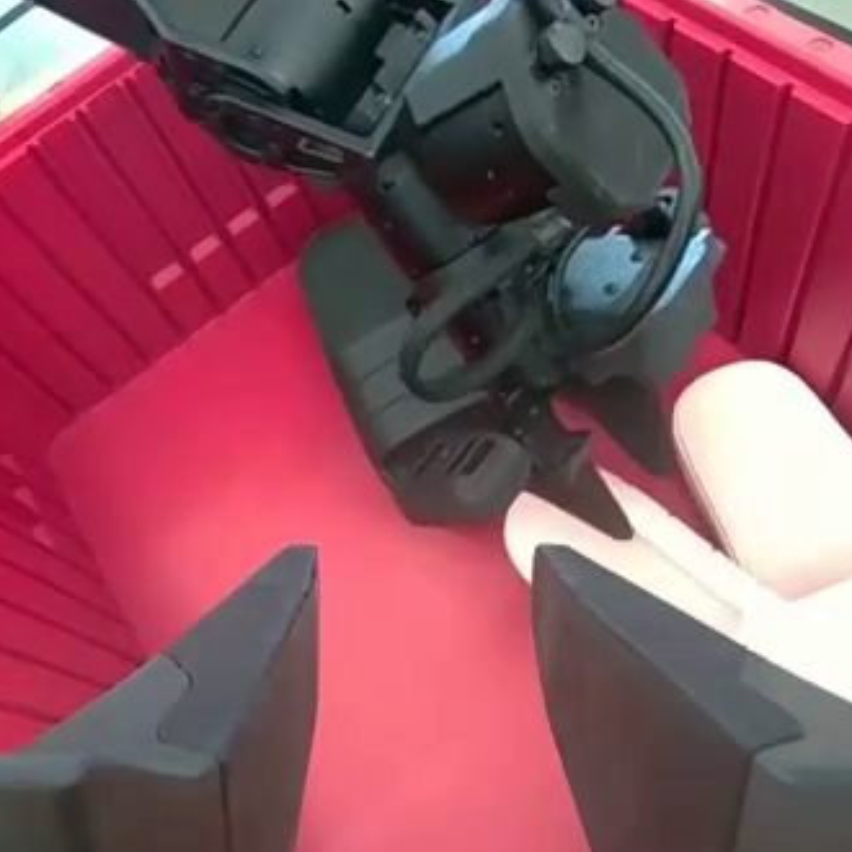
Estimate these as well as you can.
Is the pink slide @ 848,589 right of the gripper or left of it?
Right.
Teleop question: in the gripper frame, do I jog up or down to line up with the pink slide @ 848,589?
Down.
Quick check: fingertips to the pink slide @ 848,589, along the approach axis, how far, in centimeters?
21.3 cm.
